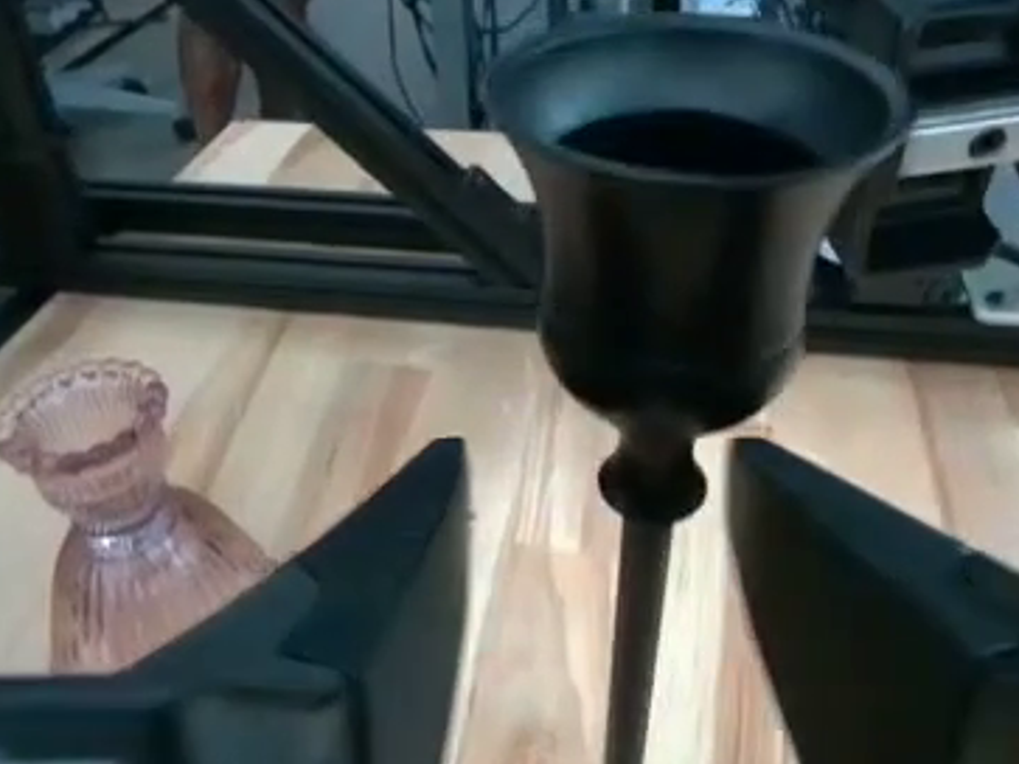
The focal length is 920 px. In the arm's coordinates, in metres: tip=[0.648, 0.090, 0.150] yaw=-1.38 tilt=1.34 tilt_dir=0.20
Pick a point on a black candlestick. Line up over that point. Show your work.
Black candlestick: pixel (700, 127)
Going straight down, the gripper lands: below the image
Offset right in the image ≈ 0.006 m
Offset up in the image ≈ -0.009 m (measured in the arm's xy plane; from this camera angle, the point appears above the landing spot)
Image right, in the arm's axes = (cos(yaw), sin(yaw)) = (cos(-1.38), sin(-1.38)) = (0.190, -0.982)
Image up, in the arm's axes = (-sin(yaw), cos(yaw)) = (0.982, 0.190)
Move = offset right × image right + offset up × image up = 0.006 × (0.190, -0.982) + (-0.009) × (0.982, 0.190) = (-0.008, -0.008) m
Target = tip + move = (0.648, 0.090) + (-0.008, -0.008) = (0.640, 0.082) m
Distance to move = √((-0.008)² + (-0.008)²) = 0.011 m
Lined up before the move (within 0.02 m)? 0.011 < 0.02, so yes
